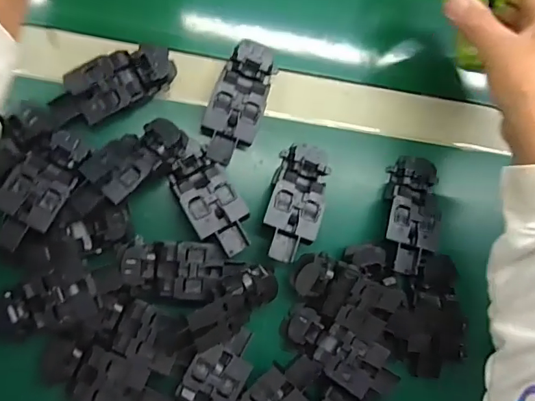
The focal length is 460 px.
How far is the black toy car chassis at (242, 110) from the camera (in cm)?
37.7
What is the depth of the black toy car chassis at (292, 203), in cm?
37.8
